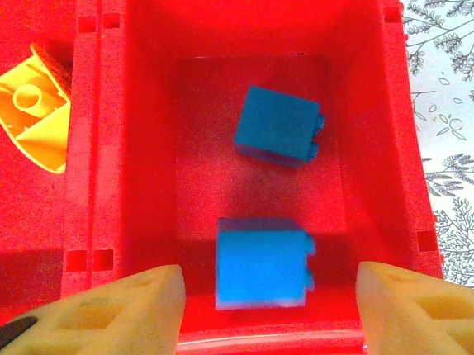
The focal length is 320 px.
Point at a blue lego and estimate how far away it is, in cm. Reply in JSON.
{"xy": [279, 124], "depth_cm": 16.5}
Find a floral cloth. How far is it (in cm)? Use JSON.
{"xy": [466, 6], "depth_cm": 22.0}
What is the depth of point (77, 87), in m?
0.120
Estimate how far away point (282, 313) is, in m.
0.145
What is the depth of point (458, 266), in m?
0.189
